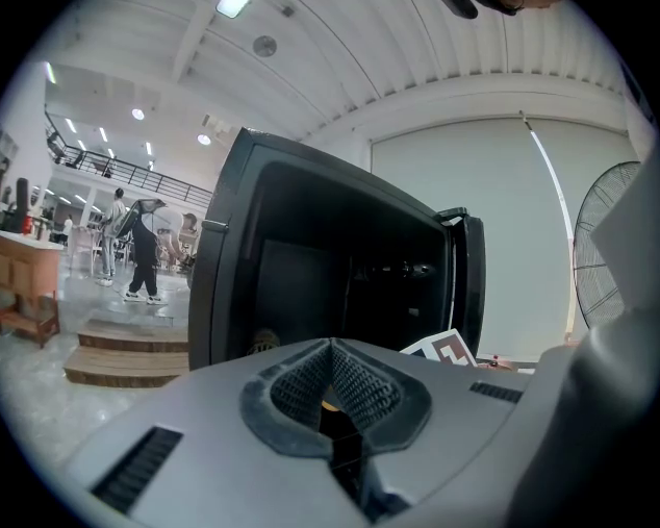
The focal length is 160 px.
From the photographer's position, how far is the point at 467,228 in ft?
0.747

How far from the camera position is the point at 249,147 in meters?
0.125

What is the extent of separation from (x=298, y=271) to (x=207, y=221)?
358mm

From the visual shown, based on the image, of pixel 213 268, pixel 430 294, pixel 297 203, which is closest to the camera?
pixel 213 268

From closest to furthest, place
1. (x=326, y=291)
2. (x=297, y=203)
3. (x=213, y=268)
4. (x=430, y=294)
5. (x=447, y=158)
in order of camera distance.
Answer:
(x=213, y=268) < (x=297, y=203) < (x=430, y=294) < (x=326, y=291) < (x=447, y=158)

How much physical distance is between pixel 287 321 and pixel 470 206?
1.557 meters

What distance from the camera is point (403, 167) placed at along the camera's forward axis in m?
1.427

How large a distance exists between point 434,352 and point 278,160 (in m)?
0.230

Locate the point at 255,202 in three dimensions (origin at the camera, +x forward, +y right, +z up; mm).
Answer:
(136, -71, 58)

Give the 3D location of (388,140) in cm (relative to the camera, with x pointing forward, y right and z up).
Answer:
(157.1, 72.0, 151.9)

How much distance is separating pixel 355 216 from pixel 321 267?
0.272 metres

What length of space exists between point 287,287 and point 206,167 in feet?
24.862

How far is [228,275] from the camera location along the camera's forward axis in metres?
0.118

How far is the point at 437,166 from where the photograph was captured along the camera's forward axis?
1207 millimetres

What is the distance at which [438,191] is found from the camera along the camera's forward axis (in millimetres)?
1192

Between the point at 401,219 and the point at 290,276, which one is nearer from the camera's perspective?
the point at 401,219

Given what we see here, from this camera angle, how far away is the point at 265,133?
13.2 centimetres

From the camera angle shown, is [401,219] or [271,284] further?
[271,284]

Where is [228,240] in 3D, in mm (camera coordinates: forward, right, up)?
(118, -85, 20)

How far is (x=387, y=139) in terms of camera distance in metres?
1.583

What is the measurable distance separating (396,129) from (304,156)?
2134 mm

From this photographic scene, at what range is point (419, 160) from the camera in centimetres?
132.5
